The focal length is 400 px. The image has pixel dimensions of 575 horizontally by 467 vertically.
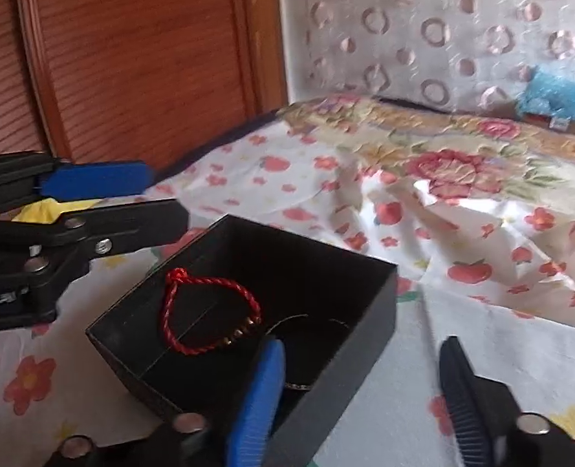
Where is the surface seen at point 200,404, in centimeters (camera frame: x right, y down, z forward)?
(-5.3, 9.6, 21.0)

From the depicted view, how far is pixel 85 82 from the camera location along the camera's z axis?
0.82 metres

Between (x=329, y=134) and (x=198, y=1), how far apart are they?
579mm

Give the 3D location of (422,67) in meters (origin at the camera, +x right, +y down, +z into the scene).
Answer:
(0.651, -0.851, 1.806)

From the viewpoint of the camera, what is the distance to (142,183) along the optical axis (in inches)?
7.79

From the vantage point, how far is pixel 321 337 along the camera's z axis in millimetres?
231

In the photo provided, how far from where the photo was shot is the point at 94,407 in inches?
8.62

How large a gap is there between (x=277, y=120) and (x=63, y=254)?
118.6 cm

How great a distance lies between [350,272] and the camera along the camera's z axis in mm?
219

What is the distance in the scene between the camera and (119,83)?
90.3cm

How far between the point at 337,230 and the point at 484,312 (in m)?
0.55

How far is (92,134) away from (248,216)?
472mm

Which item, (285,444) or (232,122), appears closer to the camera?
(285,444)

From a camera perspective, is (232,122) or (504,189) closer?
(504,189)

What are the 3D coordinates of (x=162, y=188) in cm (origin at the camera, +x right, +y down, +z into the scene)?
(-25.5, -9.0, 77.7)

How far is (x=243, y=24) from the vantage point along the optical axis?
118.0 cm

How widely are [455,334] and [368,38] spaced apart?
2.00 m

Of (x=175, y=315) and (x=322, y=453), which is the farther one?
(x=175, y=315)

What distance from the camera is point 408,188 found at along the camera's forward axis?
0.85m

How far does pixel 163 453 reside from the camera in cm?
6.6

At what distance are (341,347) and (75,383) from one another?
19.8 cm

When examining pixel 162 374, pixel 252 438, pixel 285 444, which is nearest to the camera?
pixel 252 438

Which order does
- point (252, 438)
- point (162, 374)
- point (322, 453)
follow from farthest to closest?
point (162, 374) > point (322, 453) > point (252, 438)
